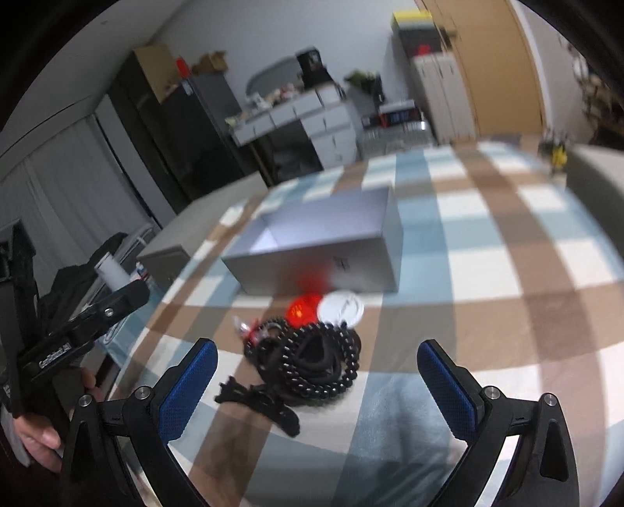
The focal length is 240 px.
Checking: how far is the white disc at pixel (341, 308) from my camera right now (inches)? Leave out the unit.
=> 8.4
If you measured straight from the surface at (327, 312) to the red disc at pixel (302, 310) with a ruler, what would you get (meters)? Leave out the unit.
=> 0.027
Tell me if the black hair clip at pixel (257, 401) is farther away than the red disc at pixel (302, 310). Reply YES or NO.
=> NO
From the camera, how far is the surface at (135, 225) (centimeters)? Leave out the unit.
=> 250.3
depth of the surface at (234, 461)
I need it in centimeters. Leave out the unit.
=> 13.6
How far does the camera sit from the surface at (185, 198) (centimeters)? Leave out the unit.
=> 236.3
